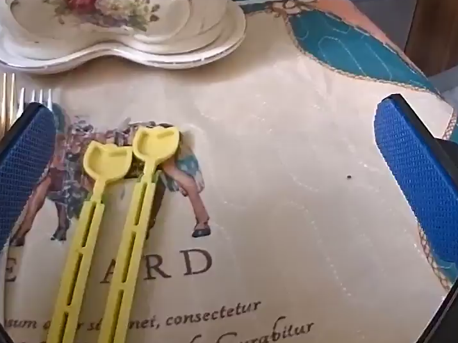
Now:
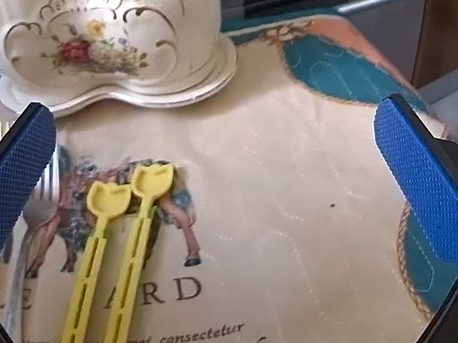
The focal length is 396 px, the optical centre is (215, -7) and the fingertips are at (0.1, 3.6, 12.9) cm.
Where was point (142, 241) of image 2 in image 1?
[146, 208]
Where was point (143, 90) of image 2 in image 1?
[148, 48]
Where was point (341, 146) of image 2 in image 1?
[353, 120]
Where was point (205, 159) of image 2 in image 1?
[211, 124]
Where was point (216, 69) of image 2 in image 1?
[224, 33]
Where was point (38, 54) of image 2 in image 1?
out of view
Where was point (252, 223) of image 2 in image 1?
[264, 192]
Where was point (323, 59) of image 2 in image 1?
[331, 34]
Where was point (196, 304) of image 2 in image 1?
[206, 279]
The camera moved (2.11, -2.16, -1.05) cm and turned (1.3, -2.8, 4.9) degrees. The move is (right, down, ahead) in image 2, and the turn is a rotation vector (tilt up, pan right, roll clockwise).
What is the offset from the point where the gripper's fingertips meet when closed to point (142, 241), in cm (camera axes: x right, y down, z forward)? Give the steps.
Match in image 1: (146, 208)
Lens distortion: too large to triangulate
Estimated depth ≈ 16.8 cm
Right of the camera ≈ -3.7 cm
Down from the camera ≈ 12.5 cm
Offset = (right, down, depth) - fingertips = (-3.7, 12.5, 16.8) - (0.1, 3.6, 12.9) = (-3.8, 8.9, 3.9) cm
Between the fingers? no
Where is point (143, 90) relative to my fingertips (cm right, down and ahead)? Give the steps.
Match in image 1: (148, 48)
Lens distortion: small
Corrected for the turn = (148, 48) rotated by (-1.3, 2.8, -4.9) degrees = (173, 61)
Disparity in x = 173 - 143 = 30 px
Pixels from centre = 173 - 215 = -42 px
Depth = (focal length · move right - pixels from centre · move ahead) / disparity = (396 · 2.11 - (-42) · (-1.05)) / 30 = (835.56 - 44.1) / 30 = 791.46 / 30 = 26.4 cm
Right of the camera ≈ -4.9 cm
Down from the camera ≈ 6.7 cm
Offset = (right, down, depth) - fingertips = (-4.9, 6.7, 26.4) - (0.1, 3.6, 12.9) = (-5.0, 3.1, 13.5) cm
Between the fingers? no
